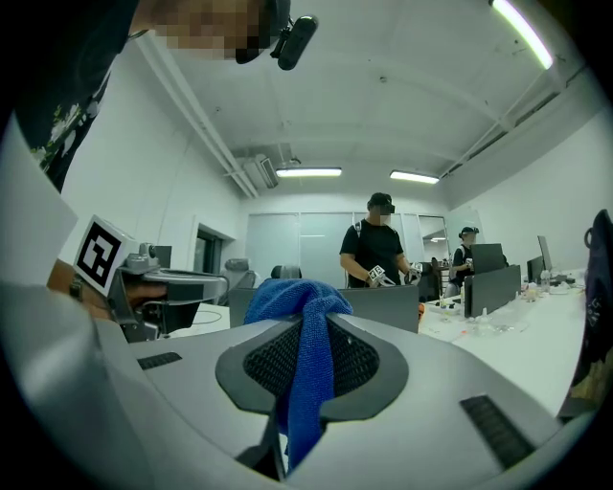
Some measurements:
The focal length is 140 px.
the point at 416,197 depth: 2.95 m
distance from camera to the point at 283,254: 2.84 m
the point at 265,312 camera depth: 0.10 m
distance the point at 283,254 to the point at 320,138: 2.27 m
the point at 320,138 camera depth: 2.21 m
the point at 341,188 vs the point at 212,284 farther: the point at 341,188
